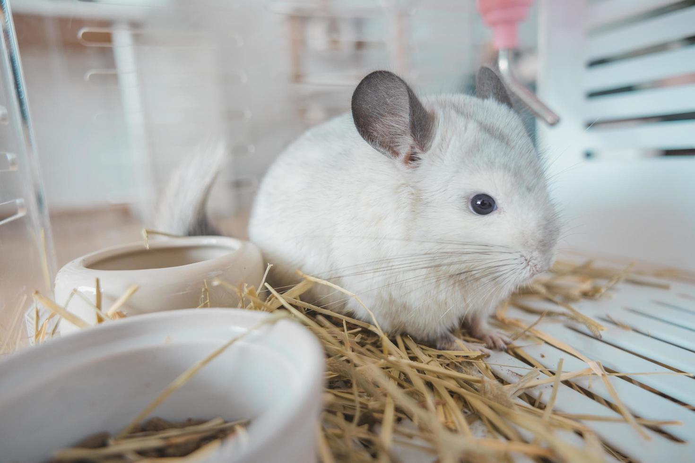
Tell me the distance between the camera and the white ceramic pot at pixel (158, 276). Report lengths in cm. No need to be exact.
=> 26
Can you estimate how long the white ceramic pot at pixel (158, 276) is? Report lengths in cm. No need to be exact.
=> 10
